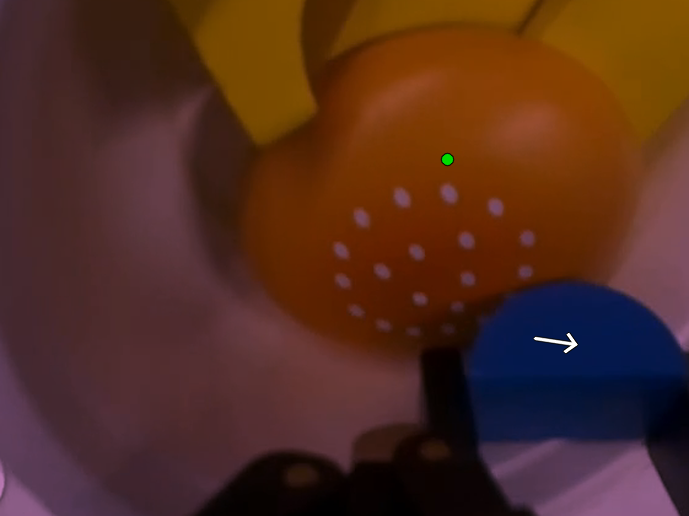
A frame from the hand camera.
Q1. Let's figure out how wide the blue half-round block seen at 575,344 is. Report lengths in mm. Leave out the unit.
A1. 37

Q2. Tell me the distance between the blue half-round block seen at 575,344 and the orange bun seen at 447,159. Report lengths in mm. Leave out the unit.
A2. 38

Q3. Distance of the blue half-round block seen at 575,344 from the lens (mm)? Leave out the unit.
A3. 151

